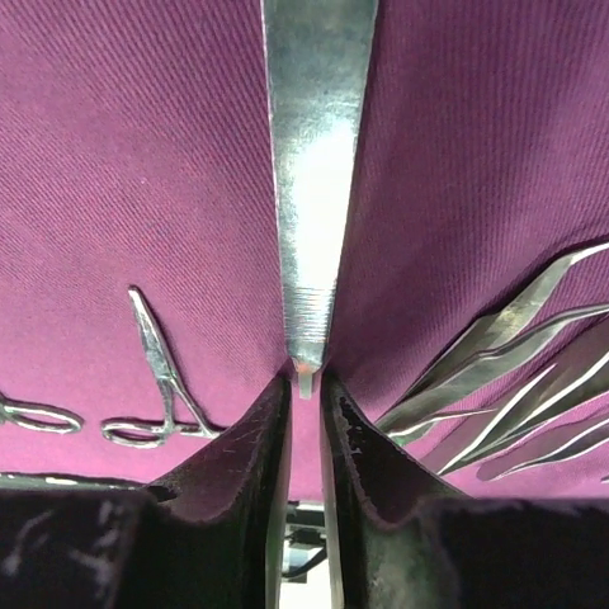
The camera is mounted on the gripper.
Left or right of the claw is the tweezers located at (571, 440)?
Right

What is the current distance between the fingertips and the instrument located at (317, 31)? A rough figure will do.
About 11 centimetres

